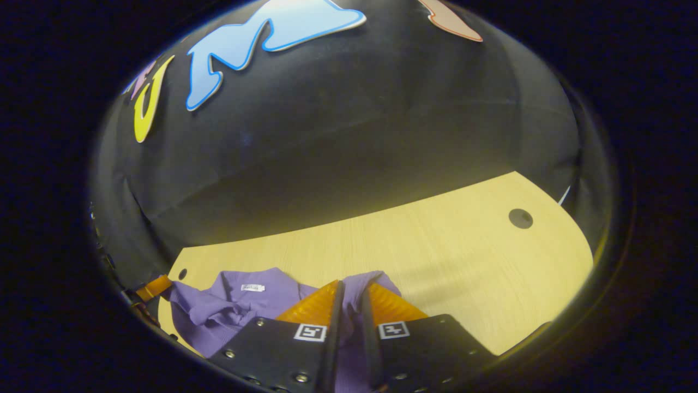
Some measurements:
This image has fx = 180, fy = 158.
Measured in 3D, the distance from the point at (x=416, y=168) to the point at (x=473, y=191) is 0.13 m.
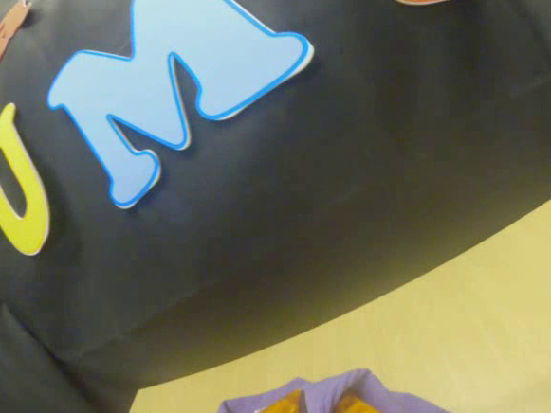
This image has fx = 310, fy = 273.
Measured in 3D, the distance from the point at (x=240, y=143) to the point at (x=81, y=187) is 0.27 m.
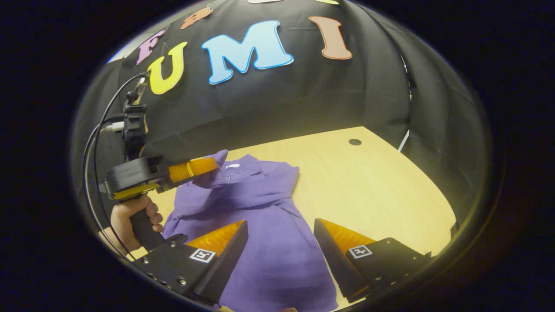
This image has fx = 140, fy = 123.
Measured in 3D, the distance from the point at (x=317, y=142) to the point at (x=313, y=106) is 0.17 m.
